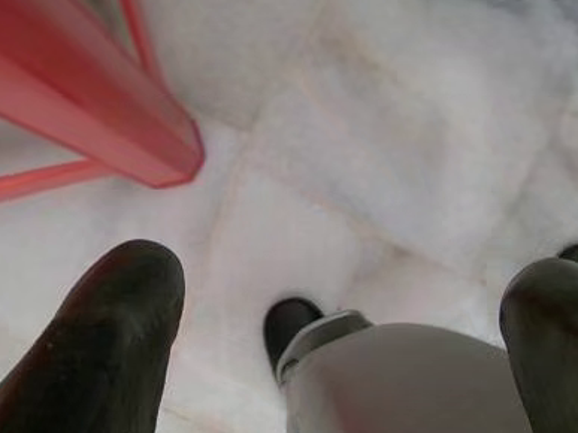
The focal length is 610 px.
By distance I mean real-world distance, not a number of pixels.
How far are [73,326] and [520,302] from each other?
0.07m

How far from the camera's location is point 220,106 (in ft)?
2.07

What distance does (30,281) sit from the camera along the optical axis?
61.8 centimetres

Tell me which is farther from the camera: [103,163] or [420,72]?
[420,72]

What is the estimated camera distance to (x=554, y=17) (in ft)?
2.10

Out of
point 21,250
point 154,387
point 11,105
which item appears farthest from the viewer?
point 21,250

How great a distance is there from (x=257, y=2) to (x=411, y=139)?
20.9 cm

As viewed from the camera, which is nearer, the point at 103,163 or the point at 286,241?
the point at 103,163

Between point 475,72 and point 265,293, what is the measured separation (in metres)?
0.31

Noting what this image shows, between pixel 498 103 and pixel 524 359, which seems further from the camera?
pixel 498 103

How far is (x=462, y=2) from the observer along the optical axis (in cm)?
63.9

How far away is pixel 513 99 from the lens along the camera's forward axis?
0.64 m

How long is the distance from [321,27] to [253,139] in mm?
134

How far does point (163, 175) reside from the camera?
0.58m

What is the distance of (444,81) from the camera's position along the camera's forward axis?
0.64 m

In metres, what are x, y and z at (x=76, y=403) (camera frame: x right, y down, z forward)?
(-0.021, 0.019, 0.060)

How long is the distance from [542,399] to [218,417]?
1.861 feet

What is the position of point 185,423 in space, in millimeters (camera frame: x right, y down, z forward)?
(-107, 213, 614)

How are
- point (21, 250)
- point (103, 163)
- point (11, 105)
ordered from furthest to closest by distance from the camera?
point (21, 250) > point (103, 163) > point (11, 105)

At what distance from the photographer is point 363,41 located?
0.64 m

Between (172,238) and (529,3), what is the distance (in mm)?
439

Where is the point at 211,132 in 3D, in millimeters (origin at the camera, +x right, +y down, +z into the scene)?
(-80, -84, 628)

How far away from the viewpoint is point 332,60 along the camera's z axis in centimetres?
63.4
